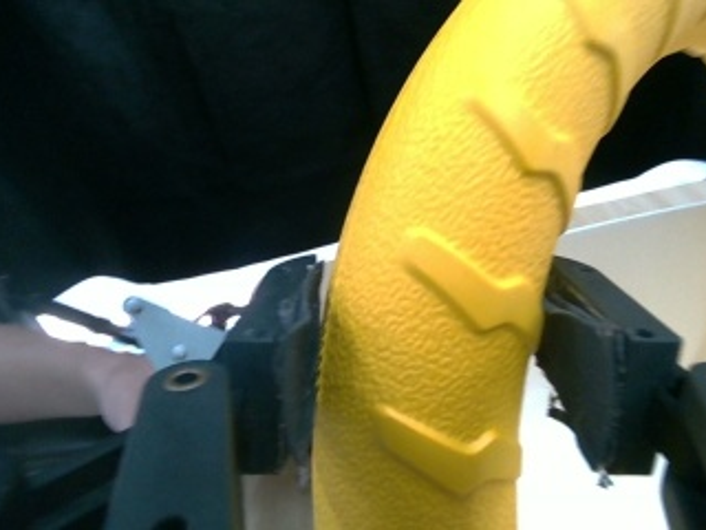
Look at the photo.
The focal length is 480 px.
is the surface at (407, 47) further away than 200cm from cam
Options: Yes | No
No
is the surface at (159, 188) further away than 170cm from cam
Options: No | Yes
No
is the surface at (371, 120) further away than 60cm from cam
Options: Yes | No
Yes
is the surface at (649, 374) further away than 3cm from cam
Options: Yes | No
Yes
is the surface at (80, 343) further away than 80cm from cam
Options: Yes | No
No
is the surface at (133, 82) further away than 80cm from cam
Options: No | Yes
Yes
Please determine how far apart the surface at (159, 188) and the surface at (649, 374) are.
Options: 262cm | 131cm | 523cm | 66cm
131cm
